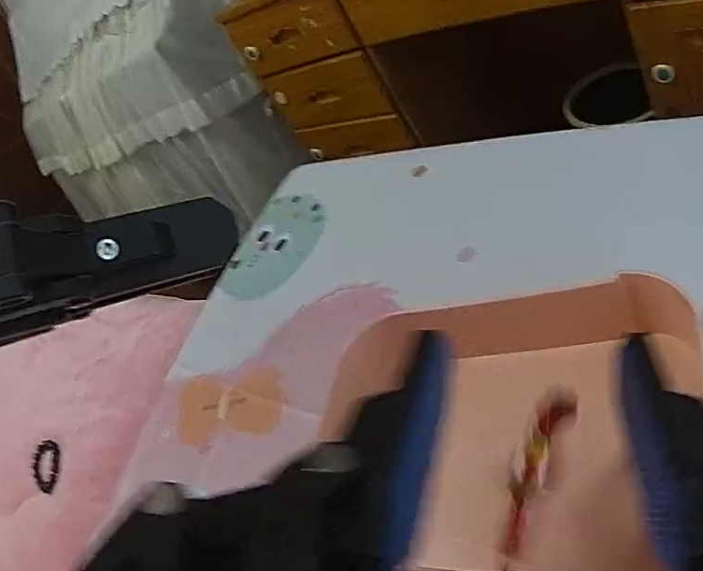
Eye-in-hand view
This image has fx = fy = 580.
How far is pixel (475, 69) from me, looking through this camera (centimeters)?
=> 120.4 centimeters.
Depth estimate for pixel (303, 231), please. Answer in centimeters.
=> 48.7 centimeters.
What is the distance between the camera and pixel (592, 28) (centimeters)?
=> 99.7 centimeters.
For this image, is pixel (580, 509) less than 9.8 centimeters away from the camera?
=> No.
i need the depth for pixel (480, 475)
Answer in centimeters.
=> 25.8 centimeters.
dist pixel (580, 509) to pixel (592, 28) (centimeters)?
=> 106.2 centimeters.
